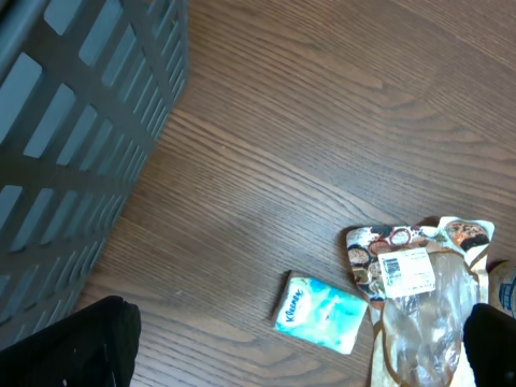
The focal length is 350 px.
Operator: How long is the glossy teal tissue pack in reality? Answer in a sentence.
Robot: The estimate for the length of the glossy teal tissue pack is 7.5 centimetres.
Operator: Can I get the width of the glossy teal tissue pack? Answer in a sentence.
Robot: To grasp the glossy teal tissue pack, the gripper must open about 5.1 centimetres.
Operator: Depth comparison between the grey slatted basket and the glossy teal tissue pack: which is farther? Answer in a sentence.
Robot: Comparing the grey slatted basket with the glossy teal tissue pack, the object at greater depth is the glossy teal tissue pack.
